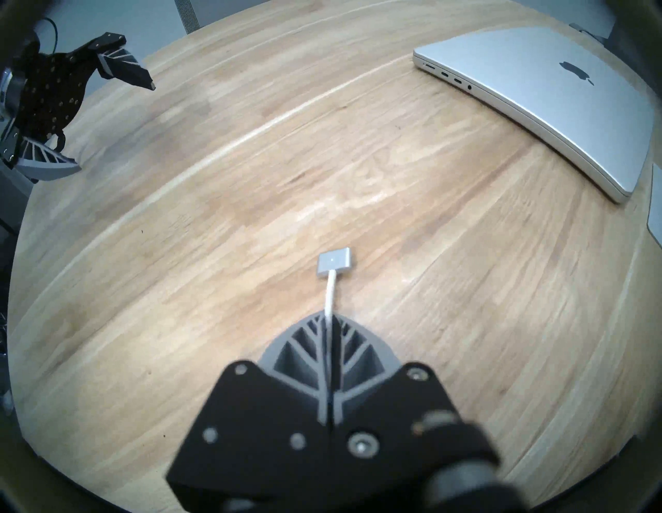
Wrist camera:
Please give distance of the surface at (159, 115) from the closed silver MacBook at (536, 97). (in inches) 14.5
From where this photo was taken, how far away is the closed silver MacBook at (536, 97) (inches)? 6.4
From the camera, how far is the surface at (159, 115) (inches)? 9.9
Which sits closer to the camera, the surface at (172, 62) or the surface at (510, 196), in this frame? surface at (510, 196)
